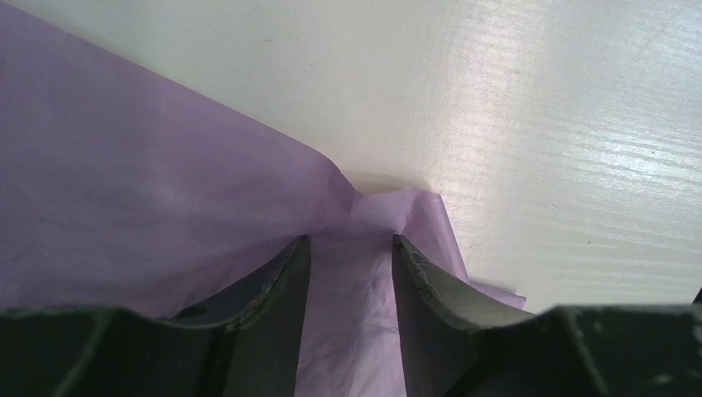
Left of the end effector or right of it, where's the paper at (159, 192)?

Left

